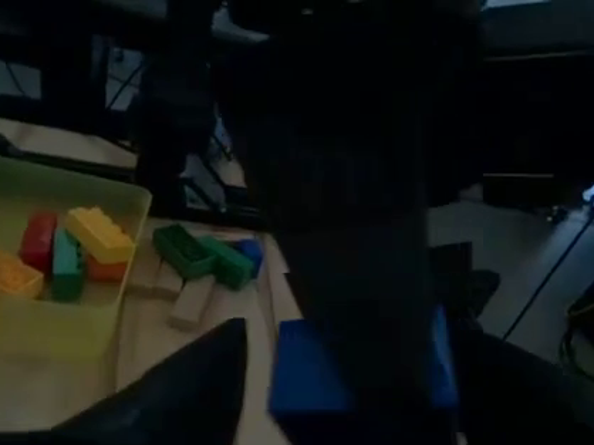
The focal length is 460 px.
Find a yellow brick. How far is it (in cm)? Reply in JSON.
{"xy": [107, 242], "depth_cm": 41.5}
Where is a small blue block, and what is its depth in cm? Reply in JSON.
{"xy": [311, 411], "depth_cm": 8.4}
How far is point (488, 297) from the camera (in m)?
0.641
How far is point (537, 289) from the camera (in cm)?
243.9
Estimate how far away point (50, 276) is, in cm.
41.2
